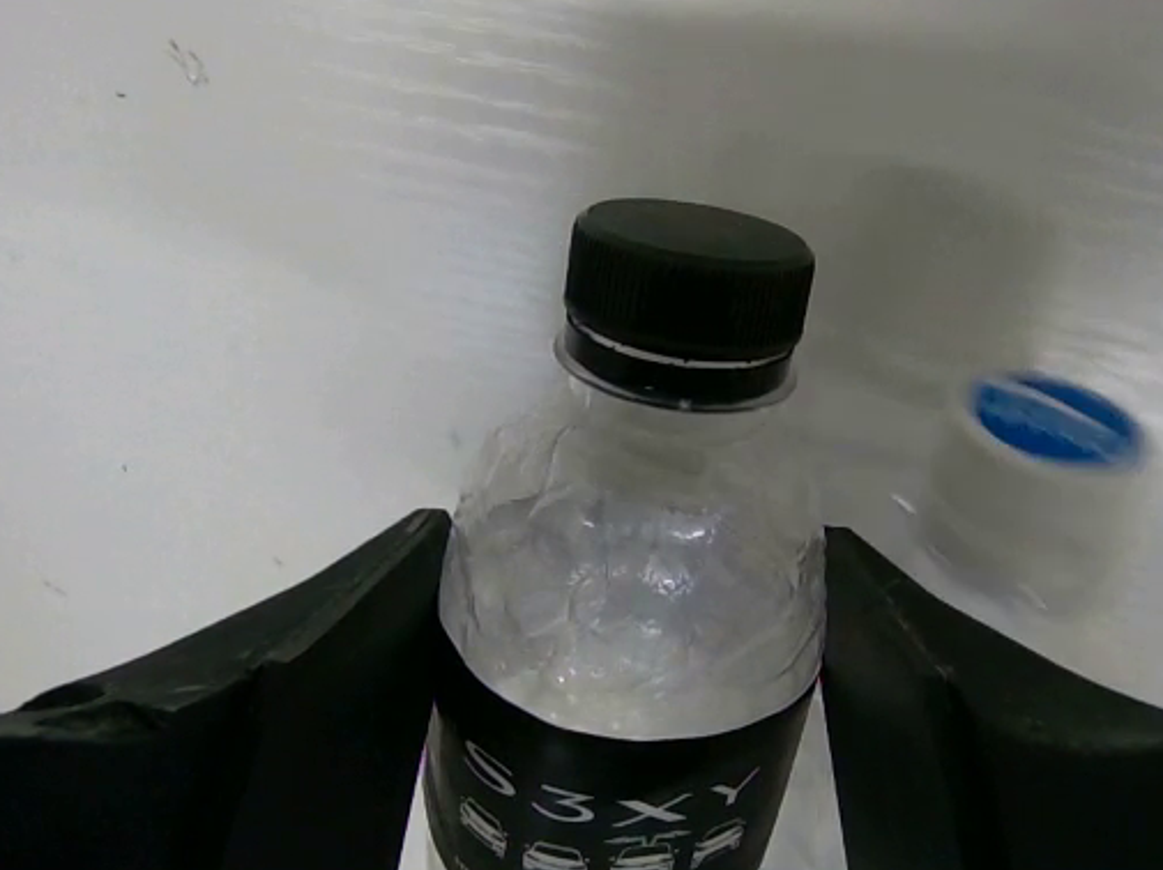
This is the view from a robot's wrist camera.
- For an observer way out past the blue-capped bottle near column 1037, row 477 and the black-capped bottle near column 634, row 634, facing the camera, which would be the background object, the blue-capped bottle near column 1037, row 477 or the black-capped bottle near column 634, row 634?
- The black-capped bottle.
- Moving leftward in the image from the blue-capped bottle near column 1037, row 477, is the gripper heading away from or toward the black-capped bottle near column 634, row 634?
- Toward.
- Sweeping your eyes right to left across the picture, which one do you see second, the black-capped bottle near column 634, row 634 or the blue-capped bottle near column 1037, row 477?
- The black-capped bottle.
